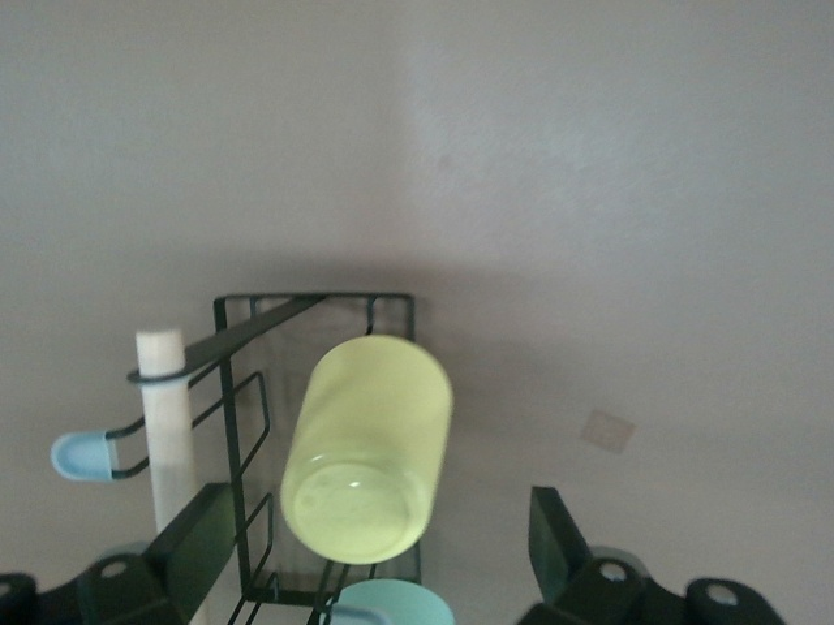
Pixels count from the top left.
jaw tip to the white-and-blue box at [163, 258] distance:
white-and-blue box not visible
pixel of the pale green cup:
[390, 604]
